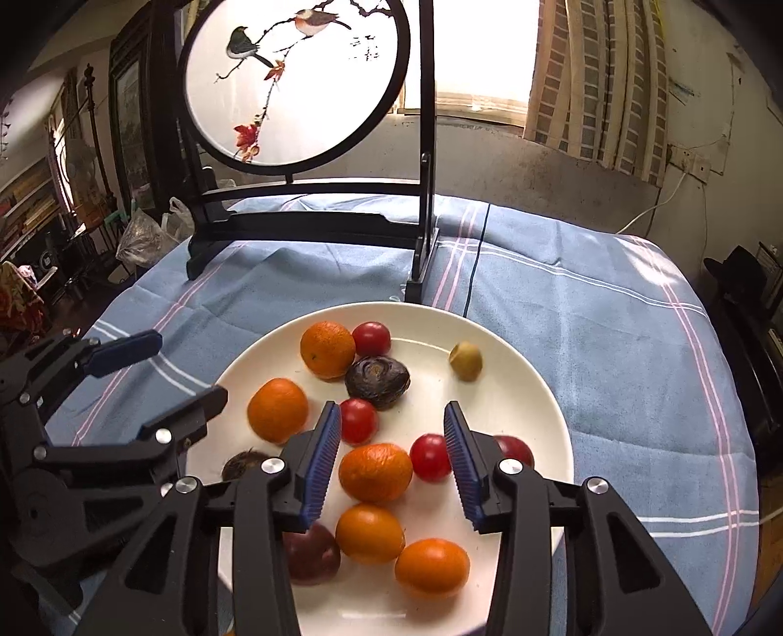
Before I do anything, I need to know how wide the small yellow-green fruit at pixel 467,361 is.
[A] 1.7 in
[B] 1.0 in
B
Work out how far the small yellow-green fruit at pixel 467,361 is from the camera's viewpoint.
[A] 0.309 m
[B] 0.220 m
B
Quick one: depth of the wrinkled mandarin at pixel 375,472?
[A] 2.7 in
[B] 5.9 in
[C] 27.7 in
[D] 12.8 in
B
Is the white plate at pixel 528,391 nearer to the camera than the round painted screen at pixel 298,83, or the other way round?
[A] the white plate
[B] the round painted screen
A
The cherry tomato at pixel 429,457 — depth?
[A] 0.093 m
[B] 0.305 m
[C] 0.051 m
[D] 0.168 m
D
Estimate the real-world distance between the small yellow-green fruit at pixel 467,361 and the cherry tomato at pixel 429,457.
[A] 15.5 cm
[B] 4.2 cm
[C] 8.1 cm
C
